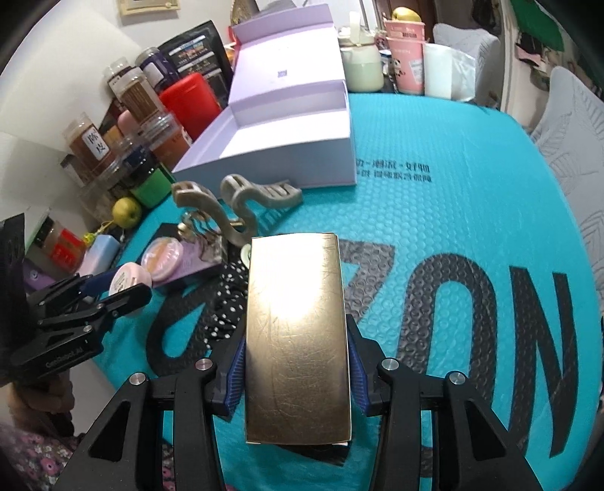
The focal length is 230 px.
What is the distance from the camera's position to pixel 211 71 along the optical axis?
36.1 cm

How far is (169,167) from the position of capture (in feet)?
1.120

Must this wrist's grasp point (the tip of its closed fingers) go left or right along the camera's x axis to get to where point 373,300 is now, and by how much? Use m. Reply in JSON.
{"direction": "right", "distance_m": 0.056}

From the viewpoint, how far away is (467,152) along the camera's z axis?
0.725ft

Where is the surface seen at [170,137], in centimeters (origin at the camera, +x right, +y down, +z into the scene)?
(-21.4, -20.3, 31.1)

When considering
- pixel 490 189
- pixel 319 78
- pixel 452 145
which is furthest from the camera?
pixel 319 78

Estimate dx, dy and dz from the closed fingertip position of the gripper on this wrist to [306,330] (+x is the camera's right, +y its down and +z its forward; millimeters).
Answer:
(3, -5, -33)

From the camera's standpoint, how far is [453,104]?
289 millimetres

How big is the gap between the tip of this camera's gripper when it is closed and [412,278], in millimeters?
98

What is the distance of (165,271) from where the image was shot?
208mm

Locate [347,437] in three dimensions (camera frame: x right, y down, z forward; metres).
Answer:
(0.020, 0.073, 0.073)

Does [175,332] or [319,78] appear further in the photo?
[319,78]

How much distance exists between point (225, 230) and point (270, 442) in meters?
0.174

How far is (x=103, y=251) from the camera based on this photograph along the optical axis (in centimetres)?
28.0

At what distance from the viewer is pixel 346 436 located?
0.238 ft

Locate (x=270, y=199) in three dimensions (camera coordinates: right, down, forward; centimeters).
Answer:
(-2.4, -5.4, 20.9)

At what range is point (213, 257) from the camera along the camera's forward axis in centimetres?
20.9

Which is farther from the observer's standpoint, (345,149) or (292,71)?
(292,71)

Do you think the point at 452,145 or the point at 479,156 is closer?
the point at 479,156

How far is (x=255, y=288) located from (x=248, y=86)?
0.427 meters

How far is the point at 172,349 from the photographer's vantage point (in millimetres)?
182

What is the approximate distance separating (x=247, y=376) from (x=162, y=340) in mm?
152

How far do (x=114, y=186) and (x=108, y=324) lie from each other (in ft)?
1.022

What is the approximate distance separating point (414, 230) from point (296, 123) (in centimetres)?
28.0

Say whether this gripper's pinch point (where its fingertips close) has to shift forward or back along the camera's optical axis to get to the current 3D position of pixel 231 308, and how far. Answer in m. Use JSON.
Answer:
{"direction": "forward", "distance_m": 0.022}

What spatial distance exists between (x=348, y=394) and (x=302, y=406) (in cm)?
1.9

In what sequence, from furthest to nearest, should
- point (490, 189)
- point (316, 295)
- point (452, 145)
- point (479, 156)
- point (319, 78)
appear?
point (319, 78) → point (452, 145) → point (479, 156) → point (490, 189) → point (316, 295)
